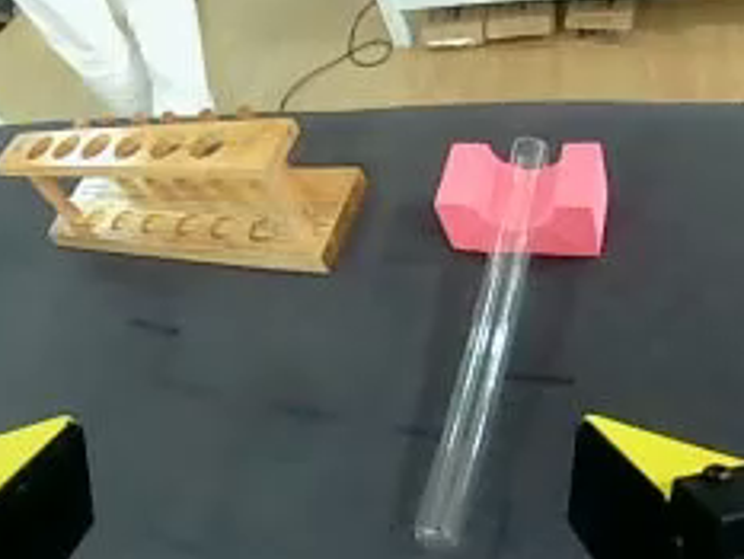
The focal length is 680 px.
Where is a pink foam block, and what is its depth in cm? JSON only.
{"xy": [569, 190], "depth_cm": 30.2}
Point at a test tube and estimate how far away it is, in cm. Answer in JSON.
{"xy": [470, 413], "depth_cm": 27.4}
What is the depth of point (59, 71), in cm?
269.8
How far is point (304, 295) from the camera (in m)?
0.368
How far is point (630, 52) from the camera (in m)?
1.515
